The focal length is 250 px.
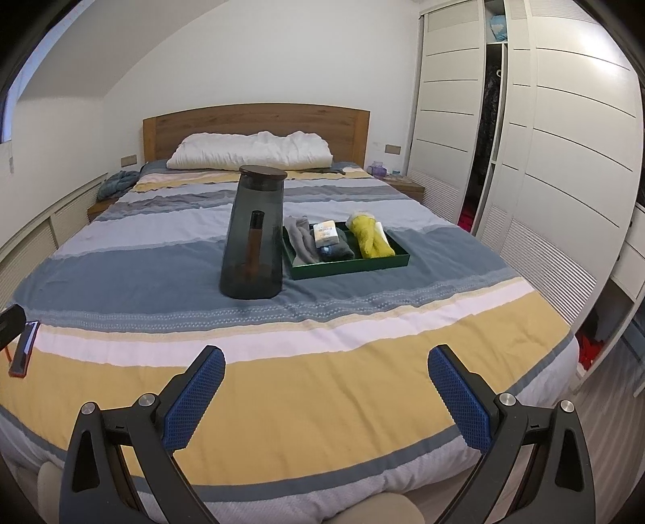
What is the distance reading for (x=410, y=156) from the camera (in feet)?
6.639

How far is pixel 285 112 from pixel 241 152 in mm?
567

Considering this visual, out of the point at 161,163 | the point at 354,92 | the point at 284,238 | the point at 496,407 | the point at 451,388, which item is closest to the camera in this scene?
the point at 496,407

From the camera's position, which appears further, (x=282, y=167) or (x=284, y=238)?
(x=282, y=167)

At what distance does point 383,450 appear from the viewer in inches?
9.87

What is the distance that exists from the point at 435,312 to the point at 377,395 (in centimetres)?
24.1

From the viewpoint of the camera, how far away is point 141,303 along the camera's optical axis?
40.5cm

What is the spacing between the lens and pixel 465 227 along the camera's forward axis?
5.794 ft

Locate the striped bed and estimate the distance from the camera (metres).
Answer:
[323, 363], 0.361 metres

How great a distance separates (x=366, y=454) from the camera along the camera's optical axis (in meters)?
0.246

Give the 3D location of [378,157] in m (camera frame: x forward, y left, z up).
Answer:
(2.009, -0.466, 1.029)

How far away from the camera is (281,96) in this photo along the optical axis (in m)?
1.540

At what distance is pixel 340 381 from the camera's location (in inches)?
13.26

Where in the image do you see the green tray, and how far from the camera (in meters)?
(351,264), 0.563 meters

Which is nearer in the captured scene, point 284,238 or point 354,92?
point 284,238

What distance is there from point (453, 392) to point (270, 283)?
433 mm

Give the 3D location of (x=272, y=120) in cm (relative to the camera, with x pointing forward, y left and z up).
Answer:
(161.1, 40.4, 116.9)

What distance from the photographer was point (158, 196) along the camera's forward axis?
0.989 m

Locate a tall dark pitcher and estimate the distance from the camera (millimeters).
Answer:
(253, 238), 470 millimeters

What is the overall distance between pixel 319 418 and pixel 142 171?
74.68 inches
